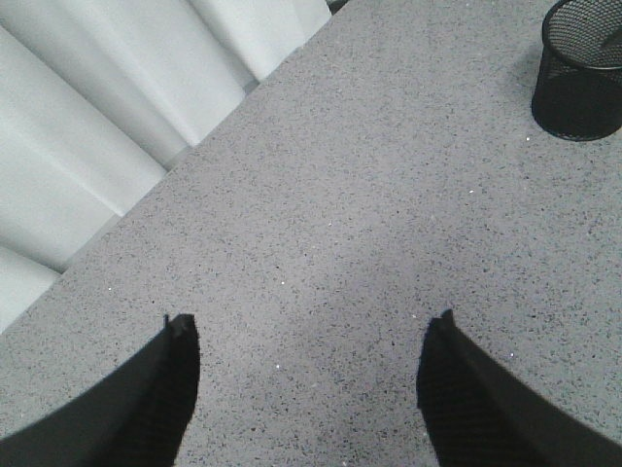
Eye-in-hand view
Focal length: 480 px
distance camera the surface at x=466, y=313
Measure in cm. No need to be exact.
39 cm
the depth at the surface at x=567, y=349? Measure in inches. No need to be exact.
14 in
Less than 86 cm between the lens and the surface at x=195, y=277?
Yes
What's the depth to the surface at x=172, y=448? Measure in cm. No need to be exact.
9 cm
